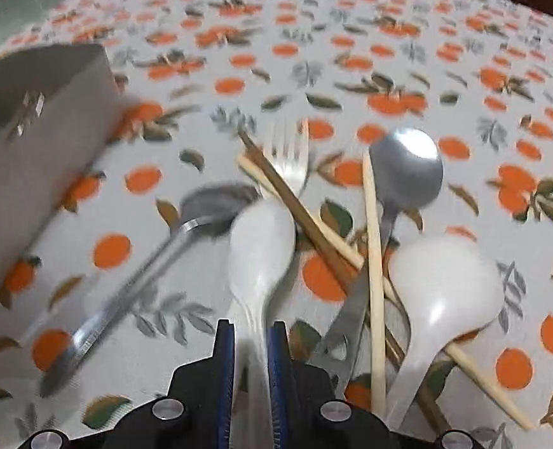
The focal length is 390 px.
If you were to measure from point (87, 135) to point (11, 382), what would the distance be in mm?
146

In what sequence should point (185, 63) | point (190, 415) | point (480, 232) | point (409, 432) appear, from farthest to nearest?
point (185, 63) → point (480, 232) → point (409, 432) → point (190, 415)

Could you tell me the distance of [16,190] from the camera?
165 millimetres

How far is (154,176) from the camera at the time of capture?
0.690 ft

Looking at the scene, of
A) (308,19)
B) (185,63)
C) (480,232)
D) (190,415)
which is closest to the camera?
(190,415)

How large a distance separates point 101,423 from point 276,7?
0.401 meters

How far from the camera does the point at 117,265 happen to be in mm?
174

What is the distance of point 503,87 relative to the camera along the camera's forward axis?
27.6cm

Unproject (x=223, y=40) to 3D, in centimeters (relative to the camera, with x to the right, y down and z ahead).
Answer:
(-4.5, -16.5, 32.0)

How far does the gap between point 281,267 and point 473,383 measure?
94 millimetres

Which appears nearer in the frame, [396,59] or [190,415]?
[190,415]

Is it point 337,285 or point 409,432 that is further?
point 337,285

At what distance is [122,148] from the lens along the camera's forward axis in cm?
22.8

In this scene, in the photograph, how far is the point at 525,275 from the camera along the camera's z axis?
16.5 centimetres

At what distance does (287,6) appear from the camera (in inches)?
14.72

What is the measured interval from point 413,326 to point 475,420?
0.047 meters

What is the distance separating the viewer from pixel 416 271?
15.8 centimetres

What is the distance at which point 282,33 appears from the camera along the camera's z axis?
1.069 ft

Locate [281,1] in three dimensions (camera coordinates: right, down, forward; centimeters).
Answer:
(0.9, -24.7, 38.5)

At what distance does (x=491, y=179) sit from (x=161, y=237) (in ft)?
0.614

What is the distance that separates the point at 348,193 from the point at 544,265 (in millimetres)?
113

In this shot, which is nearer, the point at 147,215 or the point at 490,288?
the point at 490,288

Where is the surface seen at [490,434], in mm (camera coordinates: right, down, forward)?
(85, 81, 120)
